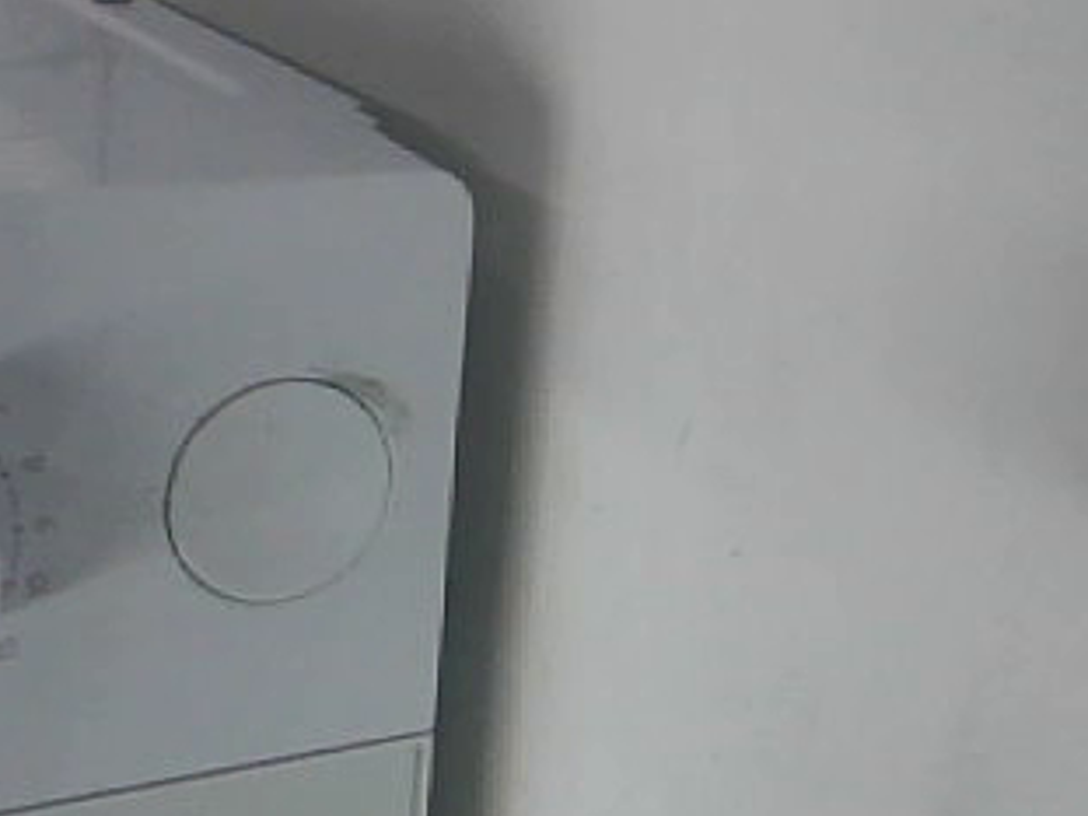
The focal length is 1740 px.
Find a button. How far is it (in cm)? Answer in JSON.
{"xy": [278, 492], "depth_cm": 25.4}
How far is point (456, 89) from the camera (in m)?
0.290
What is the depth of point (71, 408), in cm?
23.7
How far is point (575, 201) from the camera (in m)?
0.257
